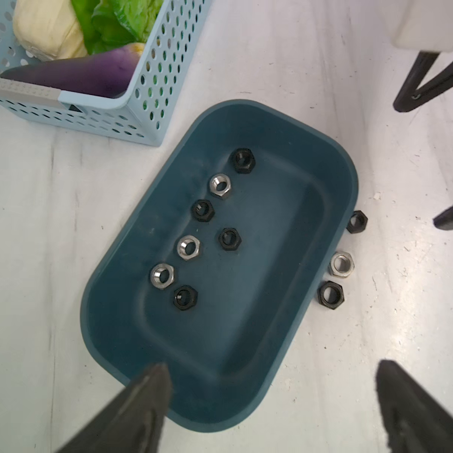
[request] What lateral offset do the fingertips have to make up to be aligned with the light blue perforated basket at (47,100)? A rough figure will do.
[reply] 8 inches left.
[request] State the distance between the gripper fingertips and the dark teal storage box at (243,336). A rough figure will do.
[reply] Roughly 6 inches.
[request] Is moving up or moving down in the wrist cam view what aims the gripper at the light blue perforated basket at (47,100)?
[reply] Up.
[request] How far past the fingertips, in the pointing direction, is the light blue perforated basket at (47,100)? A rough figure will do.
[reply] Roughly 7 inches.
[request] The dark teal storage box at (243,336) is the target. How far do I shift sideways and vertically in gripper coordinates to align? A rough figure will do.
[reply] 1 inch left and 4 inches down.
